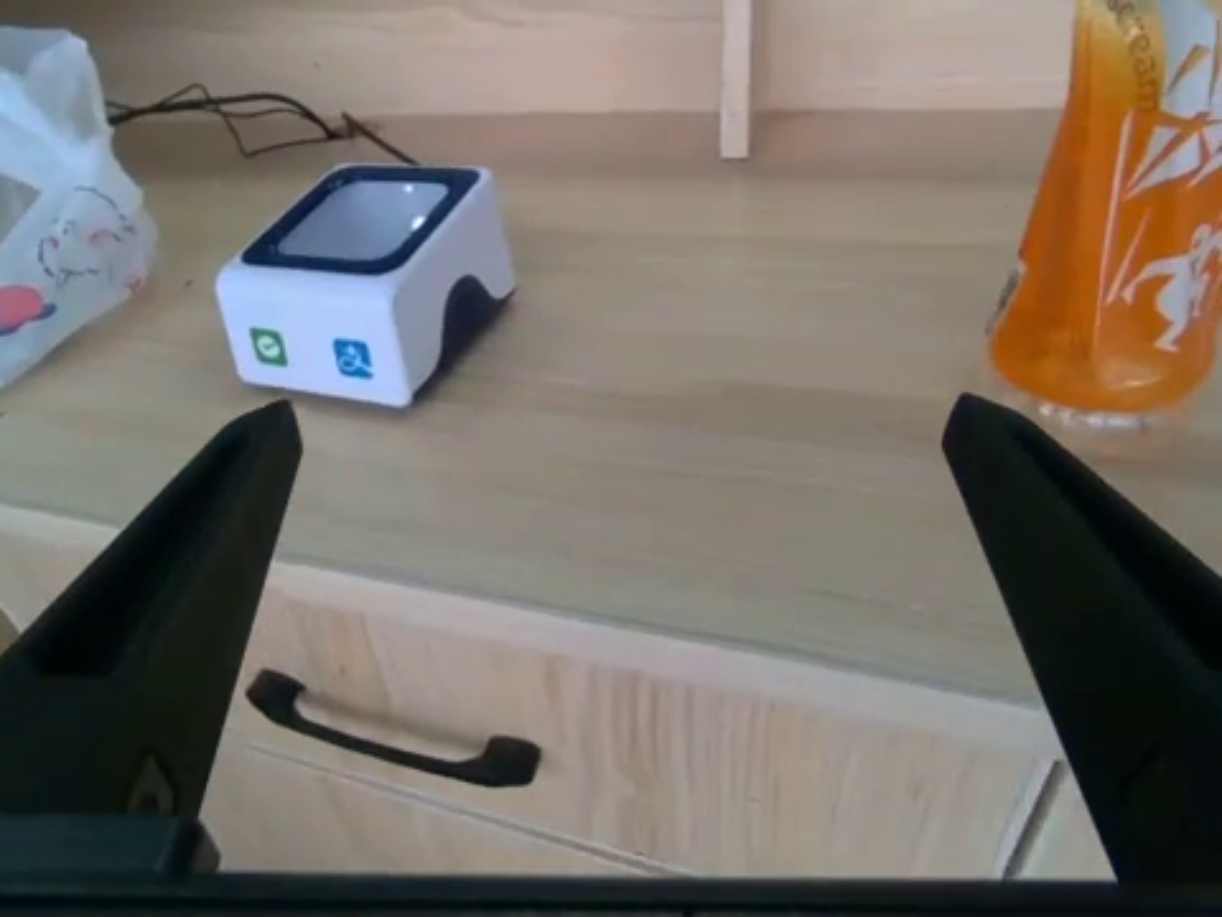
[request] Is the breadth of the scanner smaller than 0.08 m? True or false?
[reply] false
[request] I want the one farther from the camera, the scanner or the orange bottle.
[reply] the scanner
